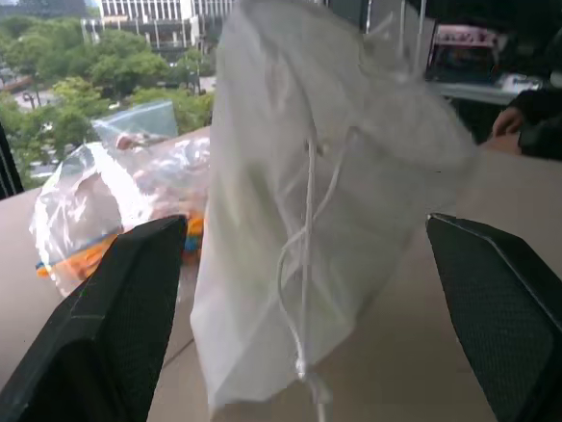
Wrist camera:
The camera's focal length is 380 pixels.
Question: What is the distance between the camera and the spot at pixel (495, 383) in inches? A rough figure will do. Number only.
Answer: 3

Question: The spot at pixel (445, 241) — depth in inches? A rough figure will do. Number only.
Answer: 4

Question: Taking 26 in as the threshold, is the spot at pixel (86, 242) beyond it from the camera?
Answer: No.

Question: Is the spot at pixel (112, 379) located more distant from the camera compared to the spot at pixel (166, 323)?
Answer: No.

